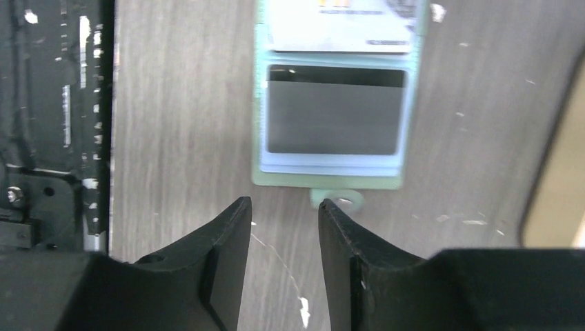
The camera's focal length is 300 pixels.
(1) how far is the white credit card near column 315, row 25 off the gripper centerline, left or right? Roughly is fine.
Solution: It comes to 2 cm to the right.
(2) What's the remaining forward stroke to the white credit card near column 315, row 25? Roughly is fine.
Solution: 10 cm.
